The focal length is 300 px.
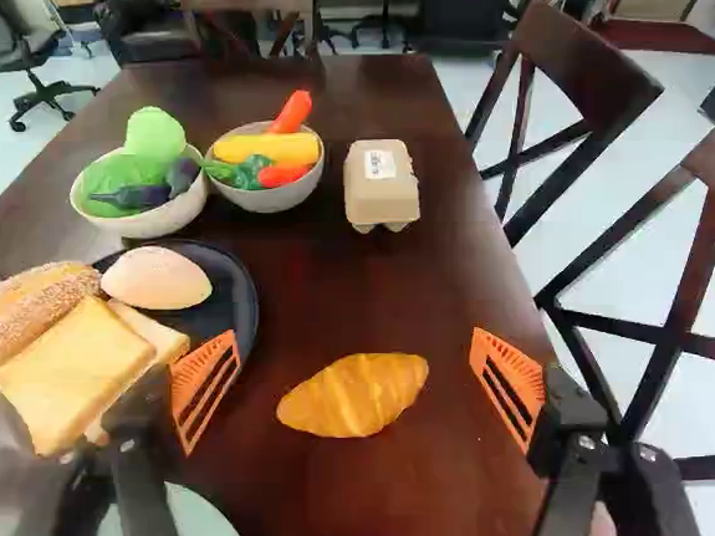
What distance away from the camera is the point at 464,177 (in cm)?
48.2

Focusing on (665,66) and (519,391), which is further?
(665,66)

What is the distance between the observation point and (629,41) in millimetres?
2815

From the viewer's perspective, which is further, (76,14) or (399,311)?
(76,14)

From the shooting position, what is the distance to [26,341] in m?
0.261

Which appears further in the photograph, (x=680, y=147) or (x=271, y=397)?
(x=680, y=147)

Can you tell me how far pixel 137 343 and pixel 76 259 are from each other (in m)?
0.209

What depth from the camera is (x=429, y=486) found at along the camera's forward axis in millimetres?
238

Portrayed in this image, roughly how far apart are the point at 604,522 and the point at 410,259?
0.295 meters

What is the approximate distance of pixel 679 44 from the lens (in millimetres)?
2844

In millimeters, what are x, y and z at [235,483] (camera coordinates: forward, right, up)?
(239, -102, -180)

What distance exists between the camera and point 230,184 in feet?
1.249

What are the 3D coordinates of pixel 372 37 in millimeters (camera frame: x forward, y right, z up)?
(2834, 136, 2159)

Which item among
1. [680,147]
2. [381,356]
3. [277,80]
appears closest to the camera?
[381,356]

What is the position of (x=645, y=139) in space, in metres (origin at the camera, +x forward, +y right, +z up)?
(1.826, 1.779, 0.792)

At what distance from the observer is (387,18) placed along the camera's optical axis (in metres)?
2.622

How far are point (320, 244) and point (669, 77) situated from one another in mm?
3711

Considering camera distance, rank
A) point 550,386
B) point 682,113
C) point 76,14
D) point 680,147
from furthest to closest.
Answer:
point 76,14 → point 682,113 → point 680,147 → point 550,386

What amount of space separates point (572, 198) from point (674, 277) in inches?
21.25

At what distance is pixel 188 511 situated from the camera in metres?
0.215

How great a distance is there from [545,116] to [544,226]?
107.4 centimetres

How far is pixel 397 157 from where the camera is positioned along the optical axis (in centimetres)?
39.8

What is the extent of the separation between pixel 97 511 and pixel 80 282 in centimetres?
28.3
